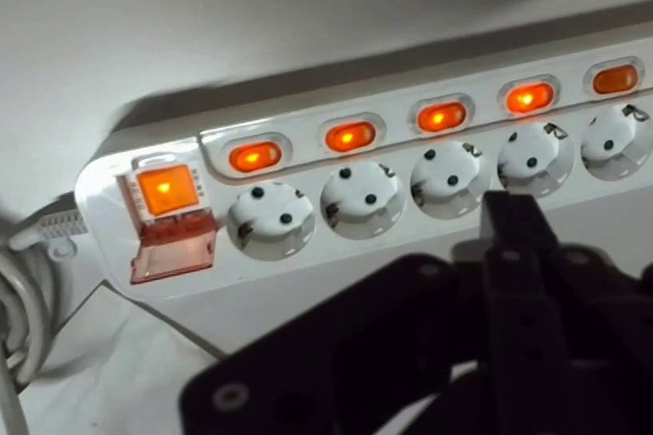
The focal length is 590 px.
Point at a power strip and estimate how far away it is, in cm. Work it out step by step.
Position in the image: (368, 181)
Edges: (402, 75), (436, 235)
Size in the image = √((436 − 402)² + (235 − 75)²) = 164 px
Physical size ≈ 7.8 cm
Distance from the camera = focal length × physical size / size in the image = 590 × 7.8 / 164 = 28.1 cm
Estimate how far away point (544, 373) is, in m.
0.08
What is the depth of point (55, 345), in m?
0.30
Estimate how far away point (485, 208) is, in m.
0.16
